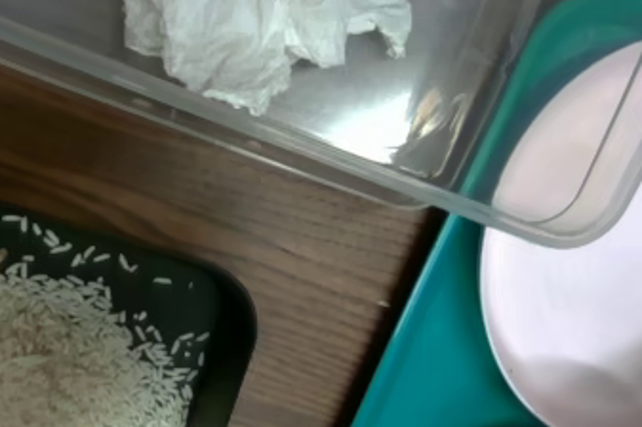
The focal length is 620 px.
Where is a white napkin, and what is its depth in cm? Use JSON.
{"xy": [229, 14], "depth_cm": 20.0}
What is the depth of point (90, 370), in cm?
25.4
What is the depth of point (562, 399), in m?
0.297
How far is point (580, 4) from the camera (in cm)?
25.3
